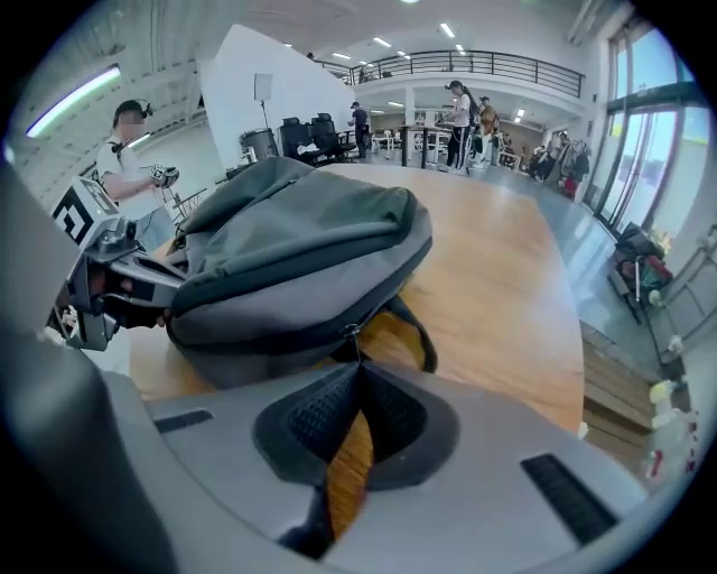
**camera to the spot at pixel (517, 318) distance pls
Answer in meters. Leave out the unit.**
0.152

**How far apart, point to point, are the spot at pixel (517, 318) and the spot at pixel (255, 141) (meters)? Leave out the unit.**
3.642

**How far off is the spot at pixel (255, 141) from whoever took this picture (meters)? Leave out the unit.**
2.082

